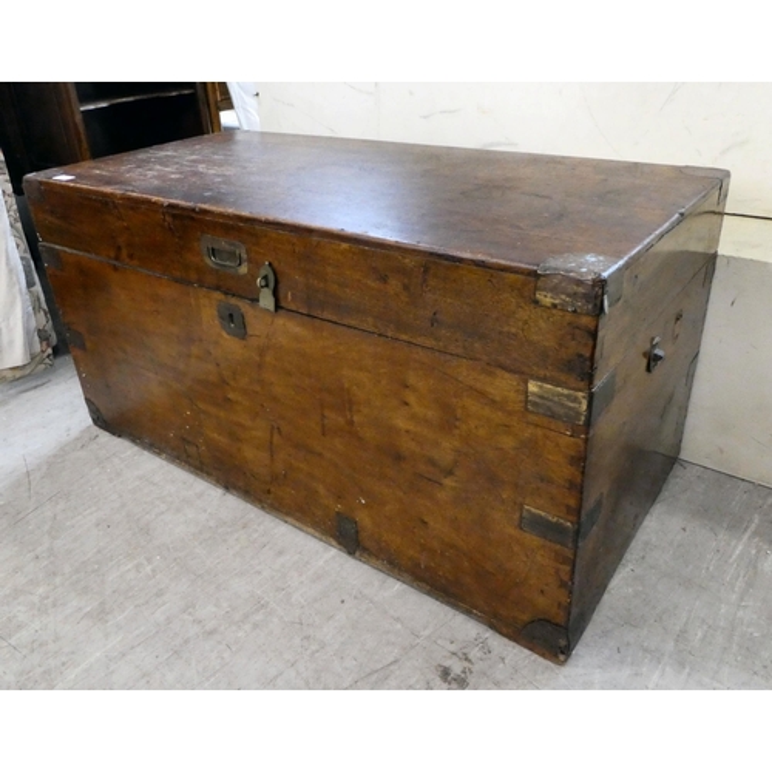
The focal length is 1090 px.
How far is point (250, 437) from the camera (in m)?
1.819
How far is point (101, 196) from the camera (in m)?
1.782
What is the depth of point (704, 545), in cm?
179.0
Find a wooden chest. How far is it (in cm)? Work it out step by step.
Position in the image: (402, 348)
Opposite edges: (44, 249), (680, 422)
Size in the image = √((680 - 44)² + (422 - 249)²) = 659 px
Physical size ≈ 98.0 cm
Depth = focal length · physical size / size in the image = 1090 · 98.0 / 659 = 162.1 cm
